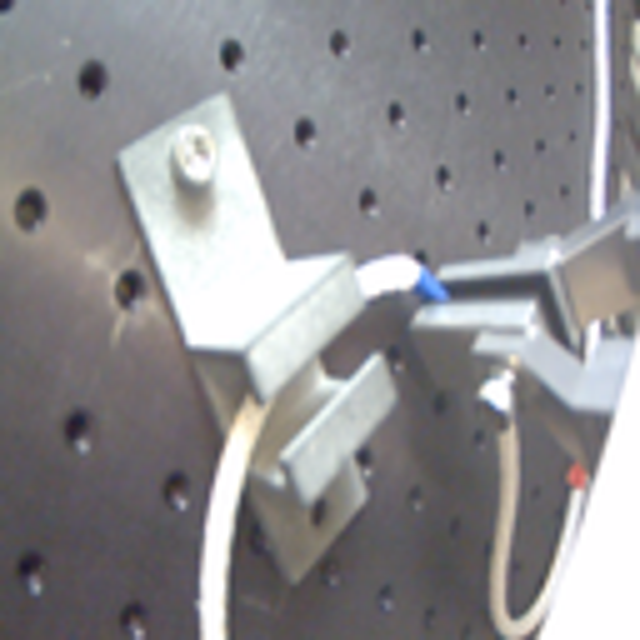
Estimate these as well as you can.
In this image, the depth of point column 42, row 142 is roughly 3.7 in.
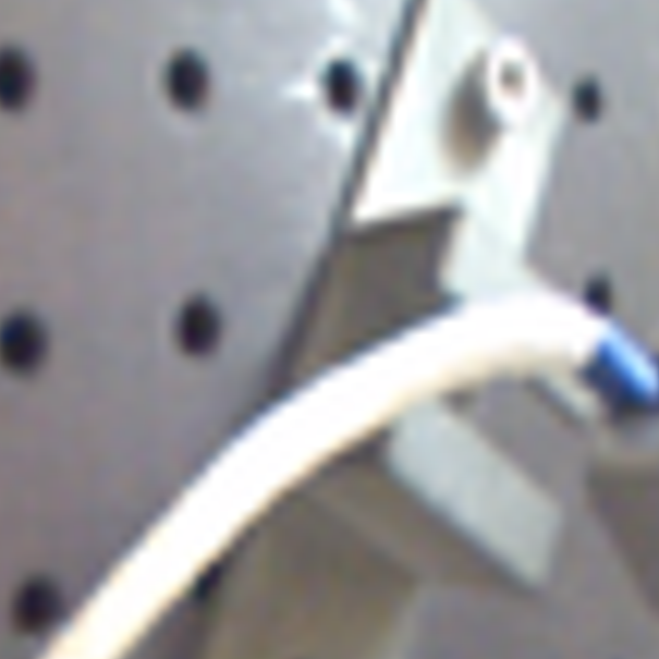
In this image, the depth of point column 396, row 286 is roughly 6.5 in.
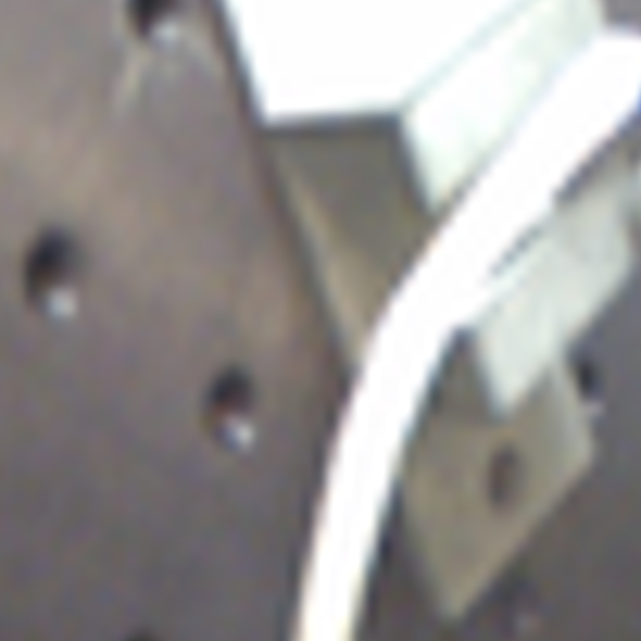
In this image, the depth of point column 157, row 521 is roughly 5.7 in.
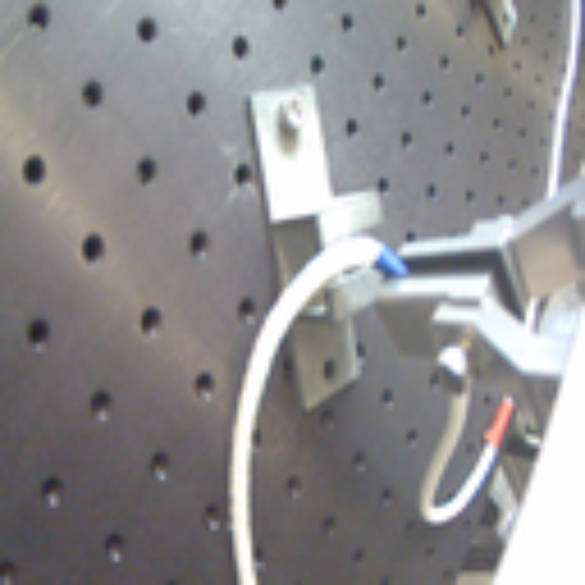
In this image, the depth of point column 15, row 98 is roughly 4.5 in.
